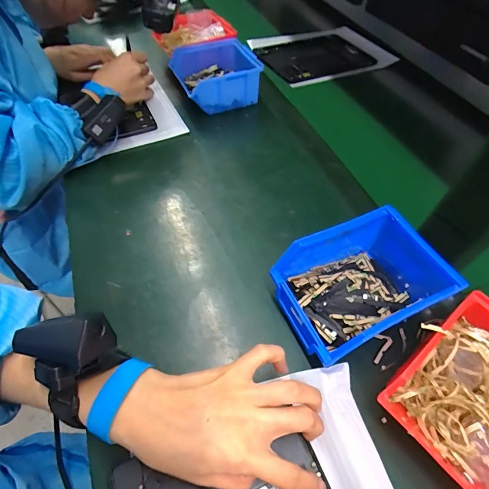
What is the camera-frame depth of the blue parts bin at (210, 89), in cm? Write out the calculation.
Edge pixels: (168, 66), (263, 66)
Physical size across the view ~ 17.0 cm
Apparent size = 263 - 168 = 95 px
Focal length ~ 320 px
Distance from the camera = focal length * physical size / apparent size = 320 * 17.0 / 95 = 57.3 cm
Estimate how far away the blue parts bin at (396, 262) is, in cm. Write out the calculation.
Edge pixels: (290, 324), (429, 245)
Physical size across the view ~ 16.1 cm
Apparent size = sqrt((429 - 290)**2 + (324 - 245)**2) = 160 px
Distance from the camera = focal length * physical size / apparent size = 320 * 16.1 / 160 = 32.2 cm
